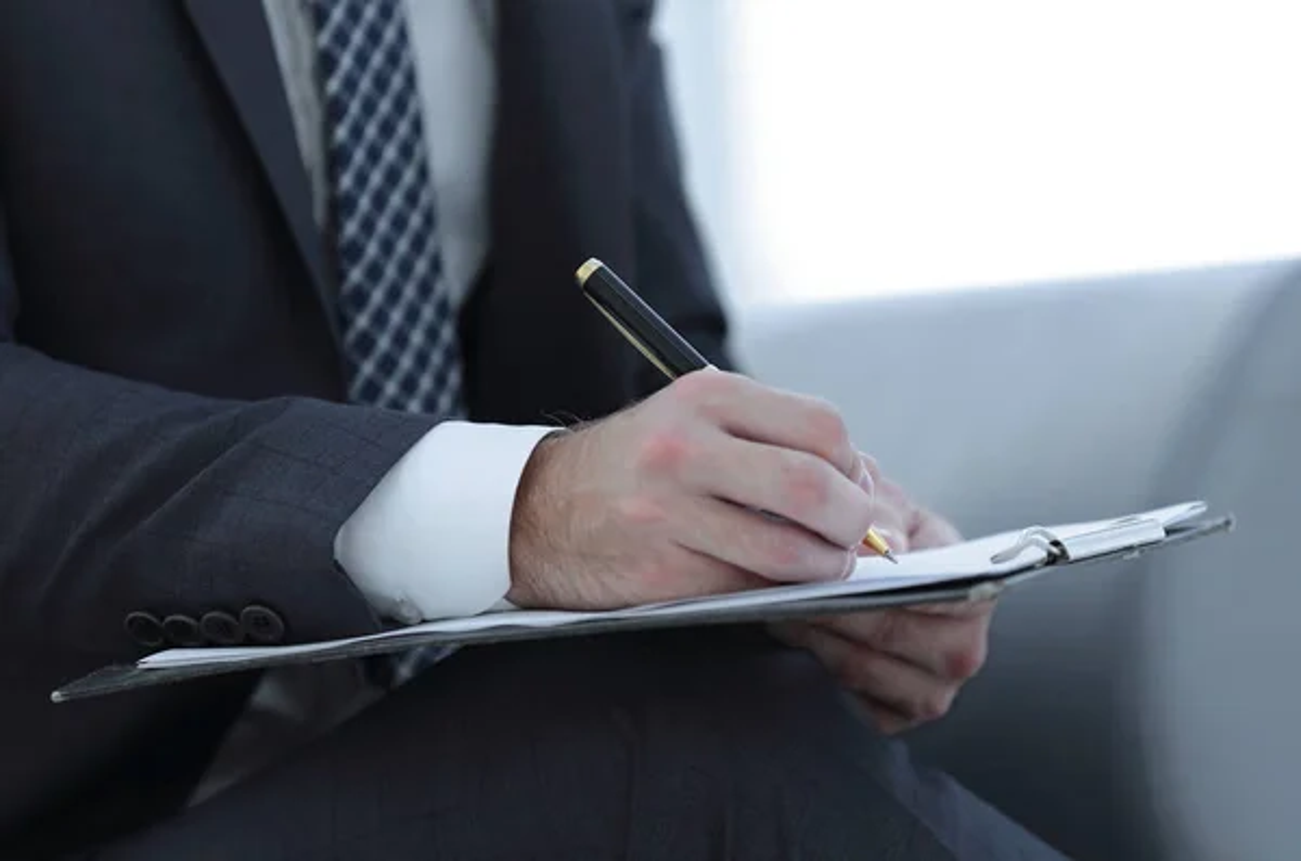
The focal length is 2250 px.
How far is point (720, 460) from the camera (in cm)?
61.1
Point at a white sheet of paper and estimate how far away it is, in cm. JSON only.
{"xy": [744, 599], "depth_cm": 57.3}
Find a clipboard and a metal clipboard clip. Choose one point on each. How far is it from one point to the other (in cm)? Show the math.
Clipboard: pixel (744, 606), depth ≈ 56.1 cm
Metal clipboard clip: pixel (1087, 541), depth ≈ 63.3 cm
Offset across the image ≈ 10.0 cm
Depth offset = 63.3 - 56.1 = 7.2 cm
Straight-line distance = sqrt(offset across the image^2 + depth offset^2) = sqrt(10.0^2 + 7.2^2) = 12.3 cm
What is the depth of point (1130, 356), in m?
0.917
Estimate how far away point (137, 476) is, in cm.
65.0
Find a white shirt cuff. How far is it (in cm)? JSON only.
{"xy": [441, 523], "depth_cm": 63.8}
